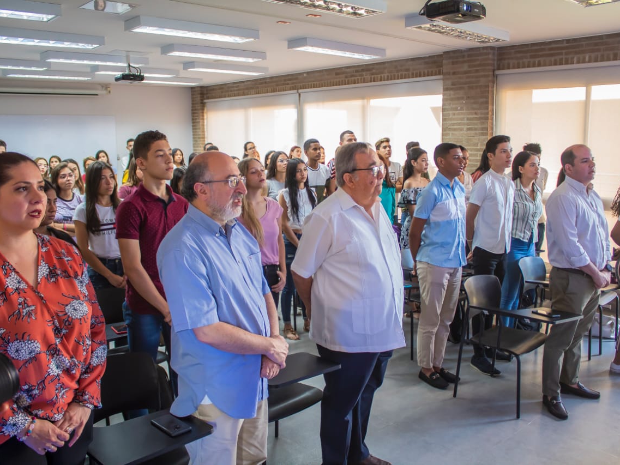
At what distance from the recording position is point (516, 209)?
4.55 meters

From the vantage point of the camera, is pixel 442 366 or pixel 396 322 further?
pixel 442 366

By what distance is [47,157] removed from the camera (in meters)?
12.3

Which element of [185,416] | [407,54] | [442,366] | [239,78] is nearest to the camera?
[185,416]

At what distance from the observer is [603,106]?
673cm

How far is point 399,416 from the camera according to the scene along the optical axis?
3313mm

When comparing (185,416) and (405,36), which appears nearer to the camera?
(185,416)

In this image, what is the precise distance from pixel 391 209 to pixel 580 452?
3618 mm

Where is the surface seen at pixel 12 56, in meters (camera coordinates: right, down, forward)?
(-4.87, -2.88, 8.68)

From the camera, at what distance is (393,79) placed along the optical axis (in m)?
8.97

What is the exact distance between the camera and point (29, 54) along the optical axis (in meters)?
8.31

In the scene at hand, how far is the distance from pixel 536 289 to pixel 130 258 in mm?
3588

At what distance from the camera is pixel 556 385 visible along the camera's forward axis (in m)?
3.37

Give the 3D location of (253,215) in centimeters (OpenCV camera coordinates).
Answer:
(-39, -12, 365)

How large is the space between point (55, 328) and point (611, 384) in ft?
12.3

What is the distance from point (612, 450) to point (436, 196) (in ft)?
5.87

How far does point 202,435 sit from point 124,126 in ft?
41.9

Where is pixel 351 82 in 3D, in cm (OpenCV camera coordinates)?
(77, -275, 969)

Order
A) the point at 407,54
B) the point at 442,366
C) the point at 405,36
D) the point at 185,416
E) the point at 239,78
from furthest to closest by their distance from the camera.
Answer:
the point at 239,78 > the point at 407,54 > the point at 405,36 > the point at 442,366 > the point at 185,416

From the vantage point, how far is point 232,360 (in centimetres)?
181

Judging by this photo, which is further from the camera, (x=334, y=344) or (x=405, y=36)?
(x=405, y=36)

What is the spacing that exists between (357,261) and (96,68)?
28.9 ft

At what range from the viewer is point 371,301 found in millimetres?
2336
